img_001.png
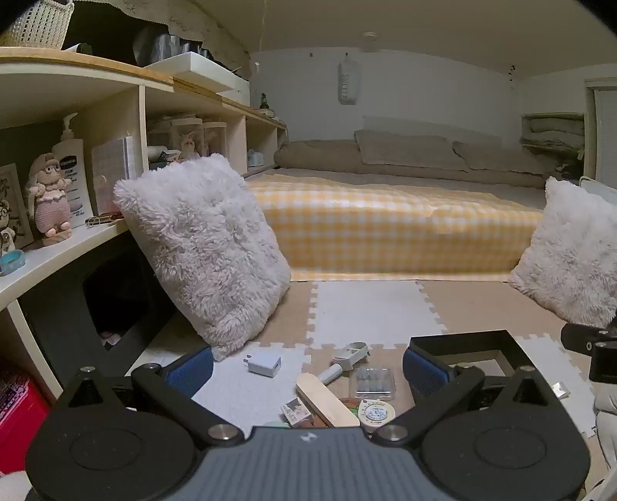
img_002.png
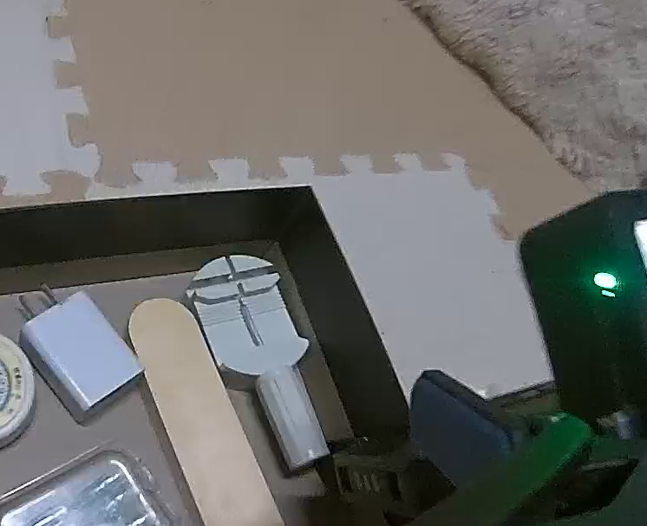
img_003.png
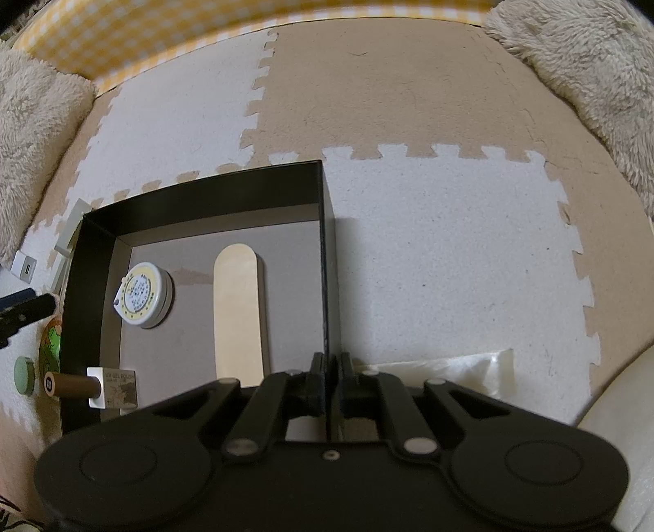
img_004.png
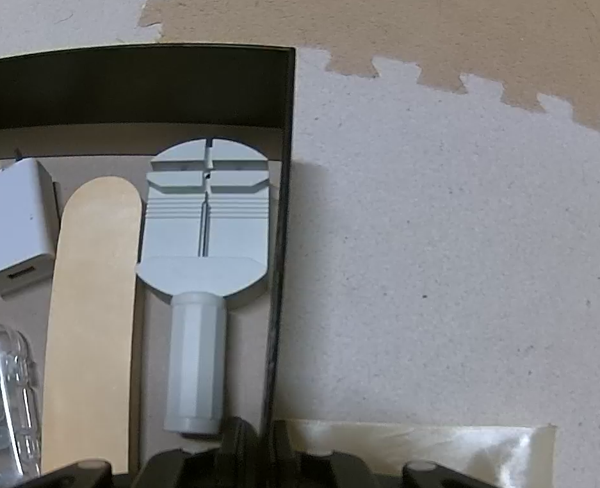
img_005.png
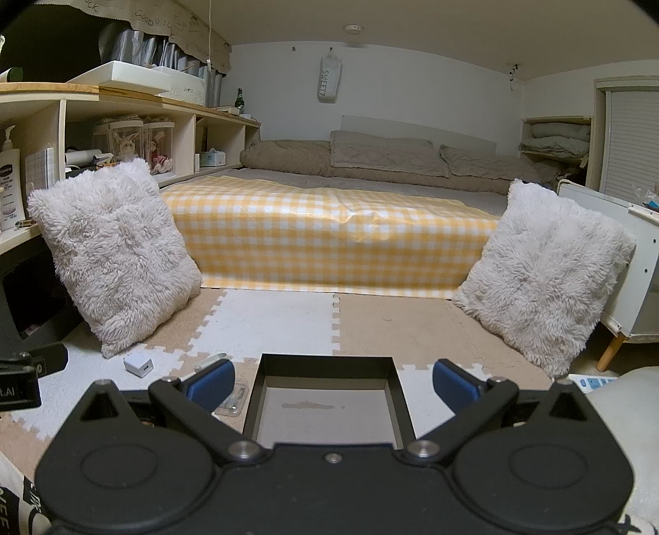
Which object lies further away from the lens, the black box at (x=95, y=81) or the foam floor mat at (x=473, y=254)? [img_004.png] the foam floor mat
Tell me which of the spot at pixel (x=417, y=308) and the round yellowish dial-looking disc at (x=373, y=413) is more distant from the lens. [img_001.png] the spot at pixel (x=417, y=308)
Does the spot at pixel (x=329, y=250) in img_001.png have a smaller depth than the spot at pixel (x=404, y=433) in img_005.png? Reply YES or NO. NO
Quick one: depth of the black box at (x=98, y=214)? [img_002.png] 0.256 meters
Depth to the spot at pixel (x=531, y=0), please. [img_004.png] 0.271 meters
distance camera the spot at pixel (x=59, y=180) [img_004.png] 0.192 meters
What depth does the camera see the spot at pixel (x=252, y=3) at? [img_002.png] 0.482 meters
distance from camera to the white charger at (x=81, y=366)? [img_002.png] 0.253 meters
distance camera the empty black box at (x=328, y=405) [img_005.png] 0.432 meters
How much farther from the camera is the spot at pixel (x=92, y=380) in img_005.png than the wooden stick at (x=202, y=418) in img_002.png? 0.123 meters
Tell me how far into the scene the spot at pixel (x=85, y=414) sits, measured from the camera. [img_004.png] 0.144 meters
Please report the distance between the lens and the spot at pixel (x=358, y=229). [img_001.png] 0.701 meters
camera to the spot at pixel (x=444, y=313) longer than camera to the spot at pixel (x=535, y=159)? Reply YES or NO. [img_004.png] NO
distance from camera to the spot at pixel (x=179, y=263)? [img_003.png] 0.224 meters
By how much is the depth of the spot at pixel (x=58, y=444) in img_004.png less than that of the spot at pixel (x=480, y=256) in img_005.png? 0.591 meters
